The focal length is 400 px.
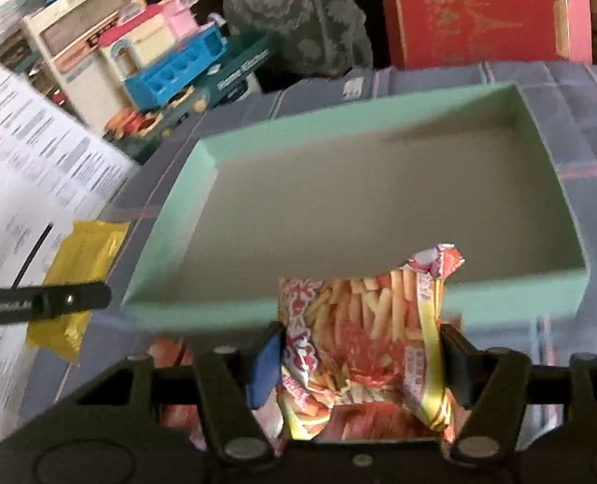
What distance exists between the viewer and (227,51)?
1.042 meters

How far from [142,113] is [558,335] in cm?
95.2

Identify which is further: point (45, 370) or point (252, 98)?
point (252, 98)

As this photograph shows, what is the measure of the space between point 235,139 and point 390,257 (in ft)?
0.821

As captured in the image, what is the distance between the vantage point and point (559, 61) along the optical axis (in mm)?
429

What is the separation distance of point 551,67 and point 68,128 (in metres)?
0.844

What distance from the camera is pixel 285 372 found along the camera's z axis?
125mm

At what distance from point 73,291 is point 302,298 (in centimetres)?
15.9

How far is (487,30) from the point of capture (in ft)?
1.630

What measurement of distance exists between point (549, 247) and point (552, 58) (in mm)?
390

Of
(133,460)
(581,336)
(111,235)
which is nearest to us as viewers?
(133,460)

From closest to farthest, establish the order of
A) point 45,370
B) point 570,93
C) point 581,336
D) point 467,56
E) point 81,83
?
point 581,336
point 570,93
point 45,370
point 467,56
point 81,83

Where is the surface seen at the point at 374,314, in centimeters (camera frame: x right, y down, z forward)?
(2.4, 2.3, 12.5)

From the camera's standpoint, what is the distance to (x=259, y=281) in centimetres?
36.9

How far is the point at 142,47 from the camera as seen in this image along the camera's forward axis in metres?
0.860

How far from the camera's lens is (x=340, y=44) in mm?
944

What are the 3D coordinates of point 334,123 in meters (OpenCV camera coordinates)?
(0.037, -0.132, 0.425)

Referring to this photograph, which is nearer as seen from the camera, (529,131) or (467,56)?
(529,131)

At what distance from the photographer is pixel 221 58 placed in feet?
3.365

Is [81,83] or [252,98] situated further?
[81,83]

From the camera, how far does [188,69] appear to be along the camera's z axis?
0.912 m

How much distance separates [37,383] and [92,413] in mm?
478

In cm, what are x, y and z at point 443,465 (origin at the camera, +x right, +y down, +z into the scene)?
(2.0, 3.4, 5.0)
